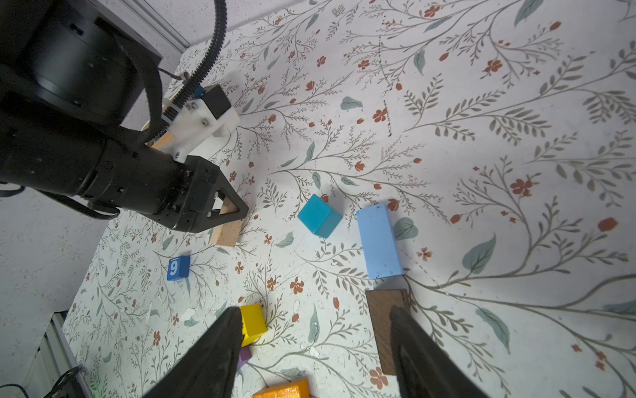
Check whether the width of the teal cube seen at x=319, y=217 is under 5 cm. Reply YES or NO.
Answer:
YES
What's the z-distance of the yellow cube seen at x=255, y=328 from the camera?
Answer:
It's 23.2 cm away.
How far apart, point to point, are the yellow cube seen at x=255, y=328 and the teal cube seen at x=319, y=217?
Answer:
Approximately 12.9 cm.
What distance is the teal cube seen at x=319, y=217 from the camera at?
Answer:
It's 22.0 cm away.
